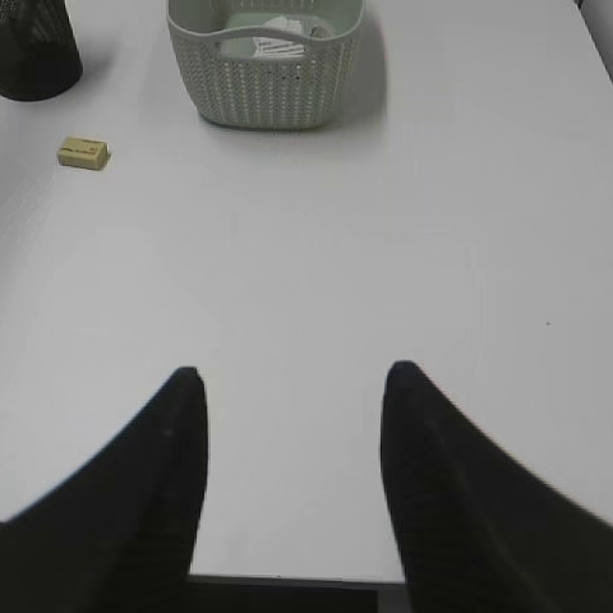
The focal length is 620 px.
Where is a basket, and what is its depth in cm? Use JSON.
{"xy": [291, 88], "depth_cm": 48.1}
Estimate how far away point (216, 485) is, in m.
0.34
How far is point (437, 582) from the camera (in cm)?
8.7
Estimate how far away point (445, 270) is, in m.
0.44
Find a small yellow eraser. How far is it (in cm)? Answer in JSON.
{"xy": [87, 153], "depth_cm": 48.4}
